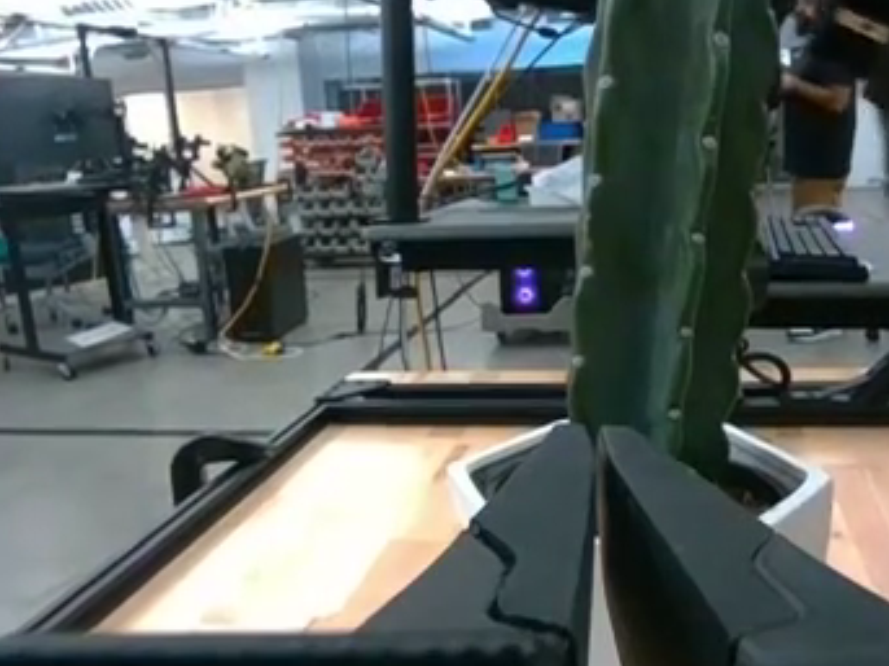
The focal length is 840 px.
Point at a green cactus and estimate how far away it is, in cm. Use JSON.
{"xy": [680, 63], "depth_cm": 27.3}
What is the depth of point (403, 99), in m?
1.18
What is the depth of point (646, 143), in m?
0.28
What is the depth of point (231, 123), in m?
5.50
